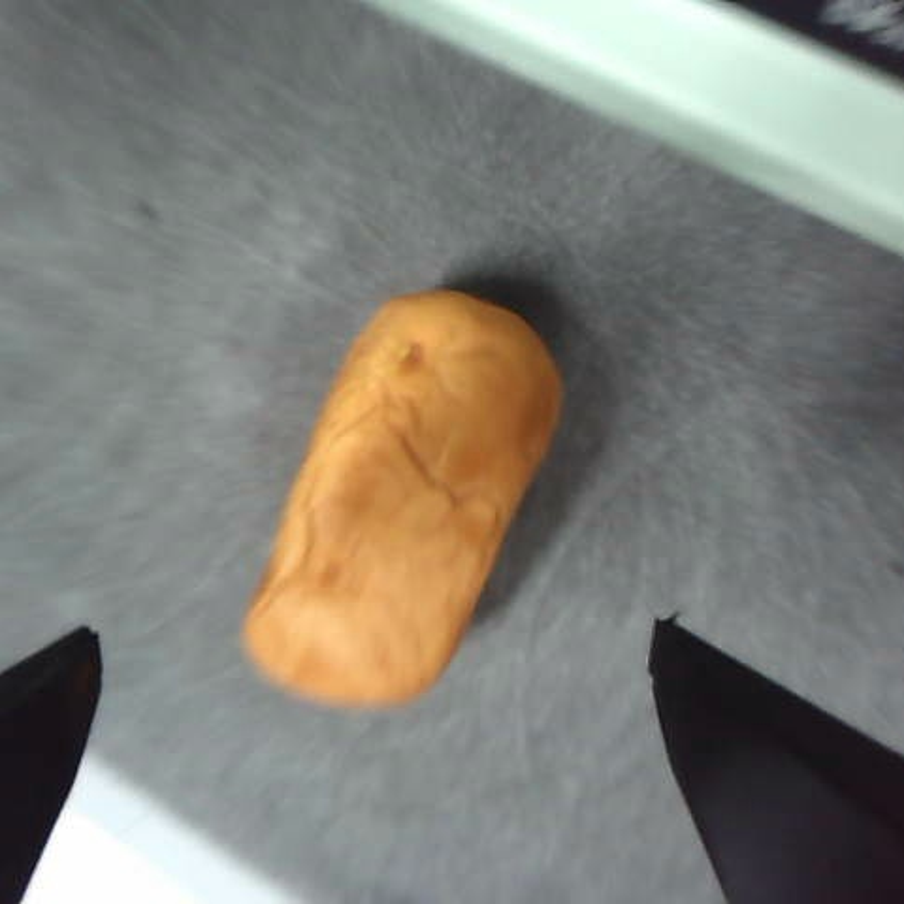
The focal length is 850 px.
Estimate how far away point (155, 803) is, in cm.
23.6
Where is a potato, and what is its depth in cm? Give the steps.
Location: (441, 413)
Edge pixels: (312, 697), (491, 304)
Apparent size = sqrt((491 - 312)^2 + (697 - 304)^2) = 432 px
Actual size: about 8.9 cm
Distance from the camera = focal length * actual size / apparent size = 850 * 8.9 / 432 = 17.5 cm
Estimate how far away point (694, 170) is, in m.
0.192
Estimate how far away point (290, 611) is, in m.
0.172
